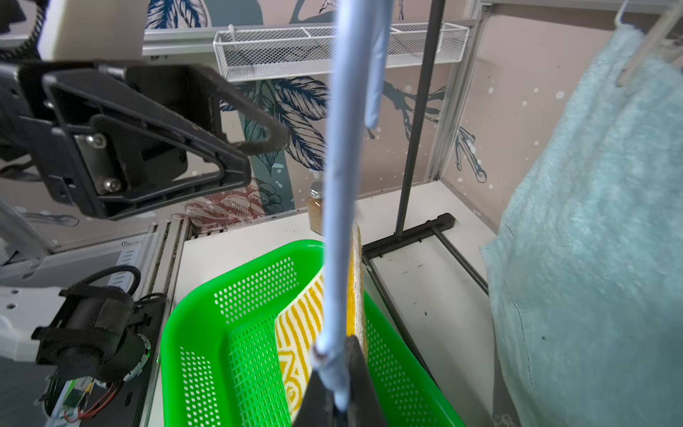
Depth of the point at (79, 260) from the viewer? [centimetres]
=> ~53.2 centimetres
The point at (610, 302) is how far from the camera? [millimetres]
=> ~169 millimetres
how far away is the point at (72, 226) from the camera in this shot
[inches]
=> ~21.4 inches
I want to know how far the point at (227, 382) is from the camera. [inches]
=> ~14.2 inches
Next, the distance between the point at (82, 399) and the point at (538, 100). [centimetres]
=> ~89.1 centimetres
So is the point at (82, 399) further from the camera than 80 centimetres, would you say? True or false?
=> False
